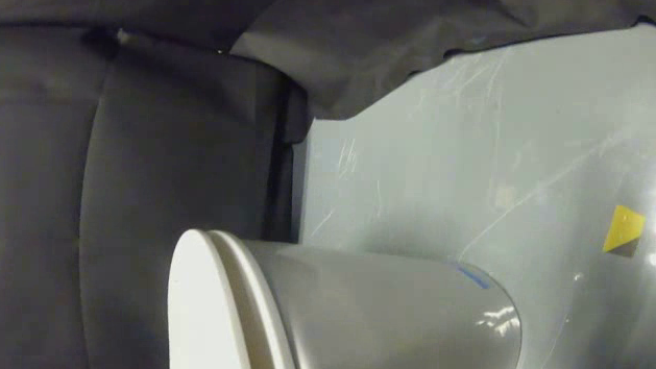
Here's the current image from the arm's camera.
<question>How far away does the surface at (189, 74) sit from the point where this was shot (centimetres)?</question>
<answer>About 68.0 cm from the camera.</answer>
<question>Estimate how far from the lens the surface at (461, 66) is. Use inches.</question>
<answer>20.8 in.</answer>
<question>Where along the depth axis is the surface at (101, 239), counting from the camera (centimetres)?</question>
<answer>55.1 cm.</answer>
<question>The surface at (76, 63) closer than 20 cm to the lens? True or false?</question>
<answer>False.</answer>
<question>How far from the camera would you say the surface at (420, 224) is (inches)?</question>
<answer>Around 21.6 in.</answer>
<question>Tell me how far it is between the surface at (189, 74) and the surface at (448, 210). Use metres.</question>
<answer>It's about 0.607 m.</answer>
